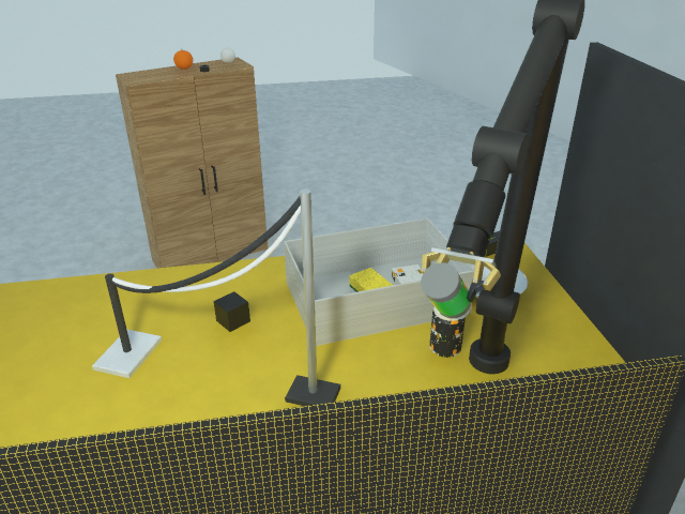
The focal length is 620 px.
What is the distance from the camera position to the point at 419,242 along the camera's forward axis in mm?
1621

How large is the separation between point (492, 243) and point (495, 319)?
467mm

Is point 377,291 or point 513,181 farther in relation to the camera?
point 377,291

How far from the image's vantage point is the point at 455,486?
120.2cm

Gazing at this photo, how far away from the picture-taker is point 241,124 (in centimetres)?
285.1

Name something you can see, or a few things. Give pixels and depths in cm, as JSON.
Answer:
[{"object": "jar", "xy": [445, 335], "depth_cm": 128.1}, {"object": "bottle", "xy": [445, 290], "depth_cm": 81.9}, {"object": "cube", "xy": [231, 311], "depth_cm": 137.1}]

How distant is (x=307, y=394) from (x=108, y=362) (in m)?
0.429

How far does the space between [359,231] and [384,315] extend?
0.266m

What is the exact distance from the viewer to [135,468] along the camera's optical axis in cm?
102.0

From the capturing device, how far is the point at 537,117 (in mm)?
1069

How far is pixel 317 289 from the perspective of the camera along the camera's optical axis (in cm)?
152.8

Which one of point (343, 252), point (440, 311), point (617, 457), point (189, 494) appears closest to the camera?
point (440, 311)

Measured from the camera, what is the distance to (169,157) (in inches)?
108.33

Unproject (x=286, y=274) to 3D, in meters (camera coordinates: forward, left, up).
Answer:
(1.543, 0.140, -0.044)

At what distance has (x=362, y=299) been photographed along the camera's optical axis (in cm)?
132.5

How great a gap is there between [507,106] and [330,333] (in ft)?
2.056

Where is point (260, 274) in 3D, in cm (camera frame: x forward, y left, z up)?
(159.0, 21.0, -4.5)

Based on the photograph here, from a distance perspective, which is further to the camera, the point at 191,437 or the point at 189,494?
the point at 189,494
